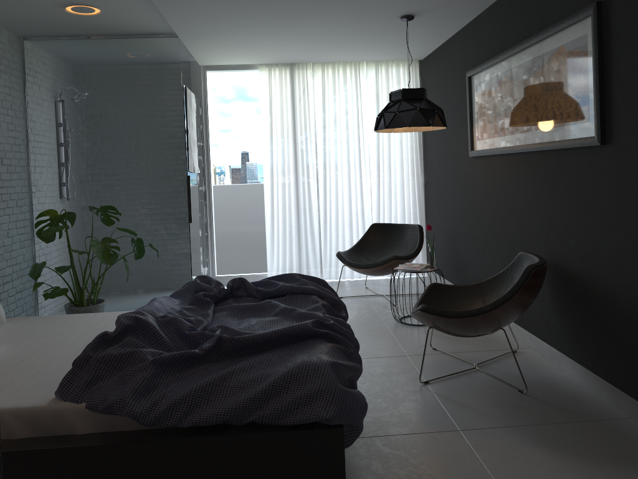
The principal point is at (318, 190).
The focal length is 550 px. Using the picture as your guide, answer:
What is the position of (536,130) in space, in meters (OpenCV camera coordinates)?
(1.40, -0.38, 3.54)

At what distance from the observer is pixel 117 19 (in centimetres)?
445

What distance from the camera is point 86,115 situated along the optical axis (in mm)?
4976

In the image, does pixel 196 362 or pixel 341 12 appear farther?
pixel 341 12

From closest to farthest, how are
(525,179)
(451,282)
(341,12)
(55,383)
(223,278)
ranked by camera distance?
(55,383), (525,179), (341,12), (451,282), (223,278)

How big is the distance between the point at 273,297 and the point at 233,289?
25cm

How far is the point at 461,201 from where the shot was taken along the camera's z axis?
5069mm

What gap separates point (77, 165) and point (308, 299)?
3.05 m

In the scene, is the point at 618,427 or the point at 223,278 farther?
the point at 223,278

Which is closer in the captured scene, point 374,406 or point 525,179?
point 374,406

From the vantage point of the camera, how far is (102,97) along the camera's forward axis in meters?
4.98

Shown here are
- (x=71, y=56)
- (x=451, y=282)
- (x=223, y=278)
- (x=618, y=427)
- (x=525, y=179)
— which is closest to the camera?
(x=618, y=427)

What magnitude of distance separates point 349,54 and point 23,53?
310 centimetres

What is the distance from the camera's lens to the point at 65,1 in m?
3.97

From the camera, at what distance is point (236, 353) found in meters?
2.31

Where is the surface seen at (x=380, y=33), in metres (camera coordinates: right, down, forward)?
(0.55, -1.41, 4.95)

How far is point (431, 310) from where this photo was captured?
3142mm

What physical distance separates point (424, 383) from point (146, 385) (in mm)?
1759

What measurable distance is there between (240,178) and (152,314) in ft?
12.4

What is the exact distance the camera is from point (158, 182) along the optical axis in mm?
5040

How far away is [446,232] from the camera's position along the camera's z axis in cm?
559

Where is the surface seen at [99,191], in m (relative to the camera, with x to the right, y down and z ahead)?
(-2.00, 0.01, 5.00)

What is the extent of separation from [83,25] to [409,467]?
4.14 m
